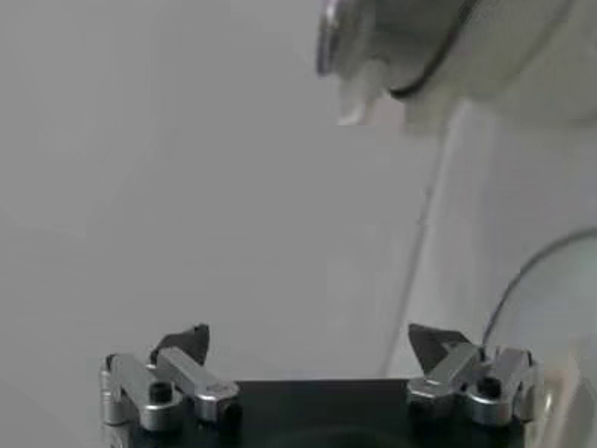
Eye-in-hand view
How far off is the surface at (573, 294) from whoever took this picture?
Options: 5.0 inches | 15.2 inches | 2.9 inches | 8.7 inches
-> 15.2 inches
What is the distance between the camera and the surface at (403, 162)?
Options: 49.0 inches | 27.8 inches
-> 27.8 inches
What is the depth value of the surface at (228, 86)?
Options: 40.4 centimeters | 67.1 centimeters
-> 67.1 centimeters
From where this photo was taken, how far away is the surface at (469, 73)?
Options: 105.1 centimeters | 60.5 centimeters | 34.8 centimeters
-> 34.8 centimeters
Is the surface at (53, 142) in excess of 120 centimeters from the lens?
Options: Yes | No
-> No
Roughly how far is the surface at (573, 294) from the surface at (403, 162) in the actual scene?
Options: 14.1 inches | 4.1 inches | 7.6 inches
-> 14.1 inches
